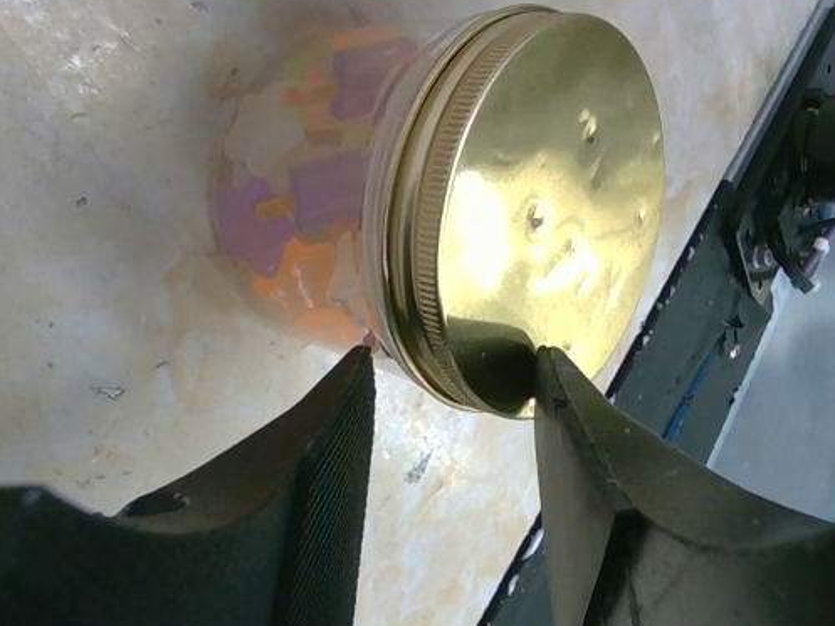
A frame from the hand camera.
<question>Sideways distance, fingertips to the gold lid? Use cm. Digits only. Positive means left.</question>
<answer>-1.3</answer>
<question>How far apart are the jaw tips and the jar at <439, 170>? Use cm. Digits only.</question>
<answer>4.5</answer>
<question>How far to go forward till I'm level with the gold lid? Use cm. Digits only.</question>
<answer>1.4</answer>
